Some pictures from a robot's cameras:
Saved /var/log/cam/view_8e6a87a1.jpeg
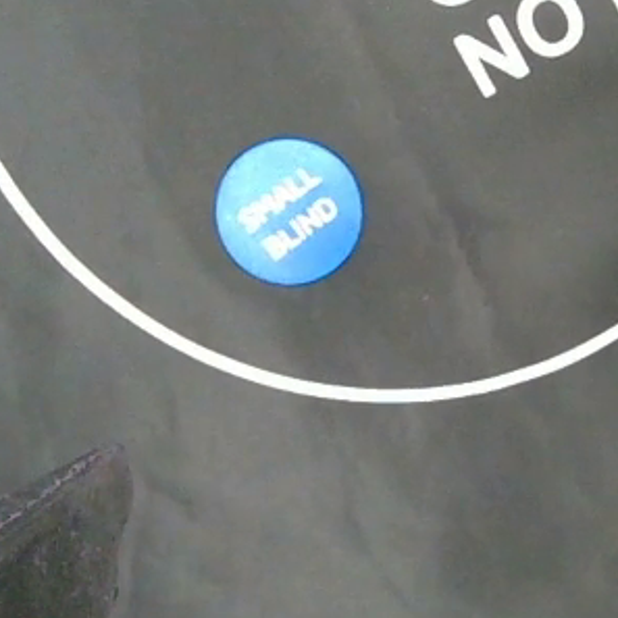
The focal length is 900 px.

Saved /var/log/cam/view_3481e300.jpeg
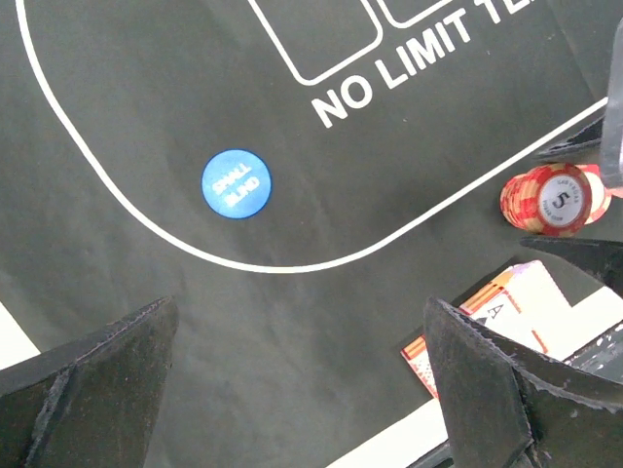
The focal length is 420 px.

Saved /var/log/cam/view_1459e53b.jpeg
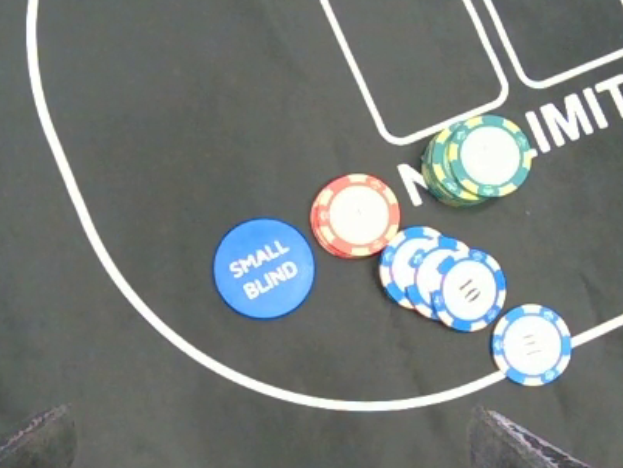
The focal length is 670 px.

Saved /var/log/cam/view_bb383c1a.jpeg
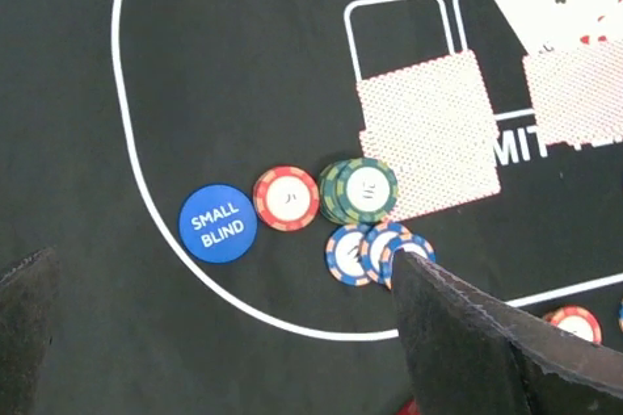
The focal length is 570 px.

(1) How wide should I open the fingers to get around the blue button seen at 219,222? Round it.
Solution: 2 inches
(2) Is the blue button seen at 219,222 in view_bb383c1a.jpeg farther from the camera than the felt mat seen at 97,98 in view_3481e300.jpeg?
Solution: Yes
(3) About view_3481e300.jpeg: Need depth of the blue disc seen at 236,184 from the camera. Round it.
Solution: 12 inches
